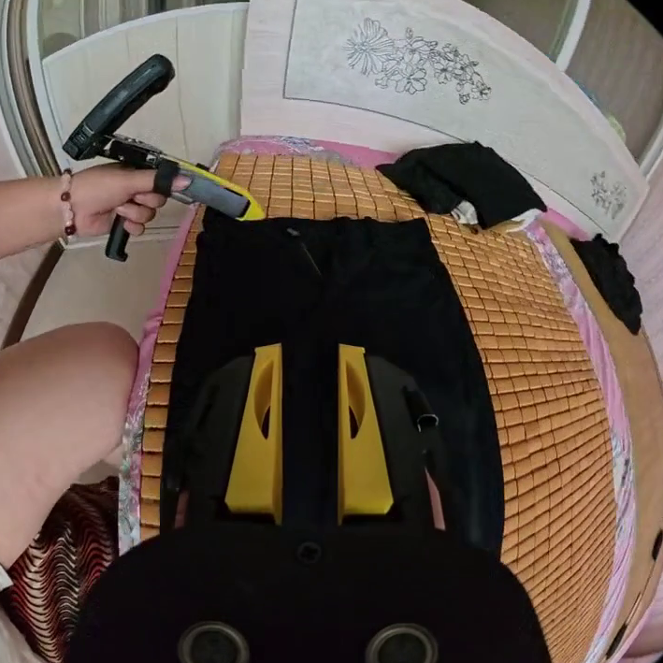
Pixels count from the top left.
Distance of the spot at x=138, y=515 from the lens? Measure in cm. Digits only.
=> 17.7
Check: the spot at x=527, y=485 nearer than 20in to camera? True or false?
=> True.
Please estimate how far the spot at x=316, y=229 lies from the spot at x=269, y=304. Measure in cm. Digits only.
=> 15.2
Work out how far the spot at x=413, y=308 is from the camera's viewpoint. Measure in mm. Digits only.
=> 345
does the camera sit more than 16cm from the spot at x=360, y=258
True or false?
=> True.
